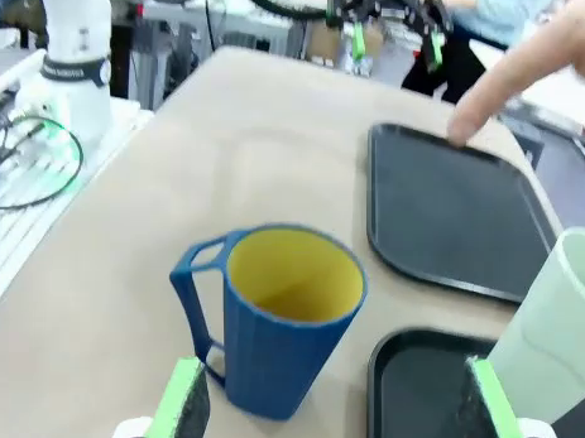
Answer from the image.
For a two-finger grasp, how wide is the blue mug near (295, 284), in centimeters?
To grasp the blue mug near (295, 284), the gripper must open about 9.9 centimeters.
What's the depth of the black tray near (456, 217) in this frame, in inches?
From the lens, the black tray near (456, 217) is about 21.6 inches away.
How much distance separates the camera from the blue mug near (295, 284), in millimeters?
The range from the camera to the blue mug near (295, 284) is 292 millimeters.
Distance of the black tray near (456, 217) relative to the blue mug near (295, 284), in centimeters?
The actual distance between the blue mug near (295, 284) and the black tray near (456, 217) is close to 31.7 centimeters.
